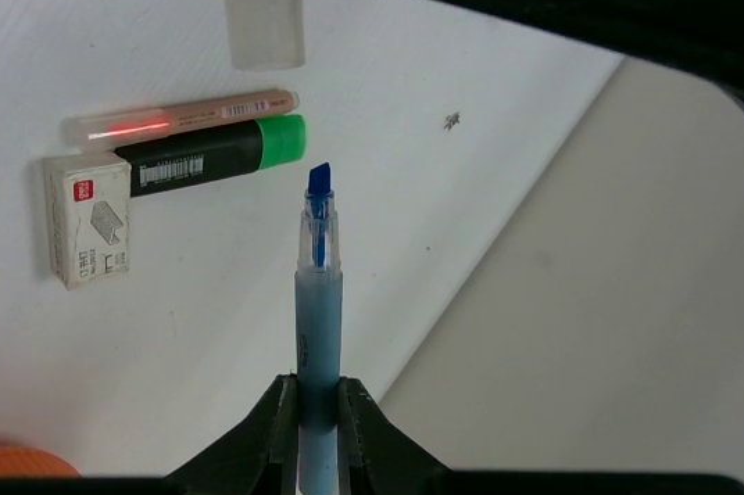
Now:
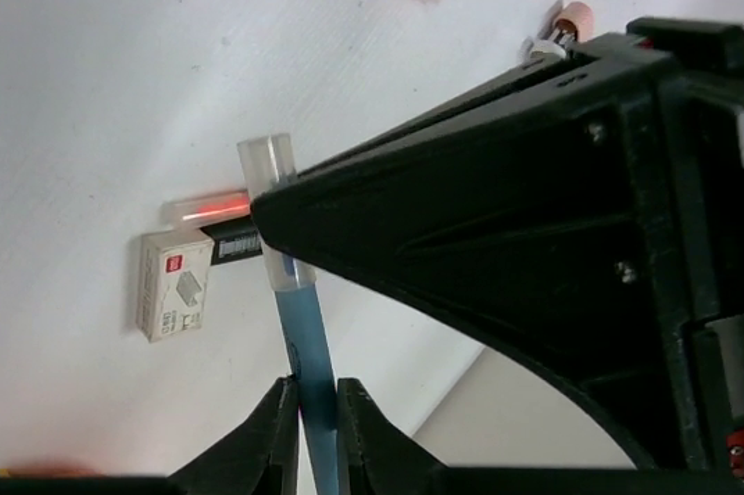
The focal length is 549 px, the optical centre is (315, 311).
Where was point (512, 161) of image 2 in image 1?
moved
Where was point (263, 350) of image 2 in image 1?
[207, 299]
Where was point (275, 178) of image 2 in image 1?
moved
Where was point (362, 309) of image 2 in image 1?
hidden
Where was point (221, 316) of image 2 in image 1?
[153, 260]
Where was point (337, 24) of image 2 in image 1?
out of view
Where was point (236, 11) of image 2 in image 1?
out of view
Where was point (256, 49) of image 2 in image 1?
out of view
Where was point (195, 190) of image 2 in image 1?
[101, 104]
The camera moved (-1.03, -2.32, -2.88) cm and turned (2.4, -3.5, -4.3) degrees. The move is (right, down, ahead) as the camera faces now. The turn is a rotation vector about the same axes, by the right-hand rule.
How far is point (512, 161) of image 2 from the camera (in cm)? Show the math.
In image 1: it moved, so can't triangulate
Estimated depth ~ 10.2 cm
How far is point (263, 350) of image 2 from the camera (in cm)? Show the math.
In image 1: (207, 299)
Lens distortion: small
With the camera's turn undone = (207, 299) rotated by (-2.4, 3.5, 4.3) degrees = (242, 315)
Shift in y = 315 - 350 = -35 px
Pixels from centre = 315 - 311 = 4 px
Depth = (focal length * move down - pixels from centre * move ahead) / shift = (549 * (-2.32) - 4 * (-2.88)) / (-35) = (-1273.68 - (-11.52)) / (-35) = -1262.16 / (-35) = 36.1 cm
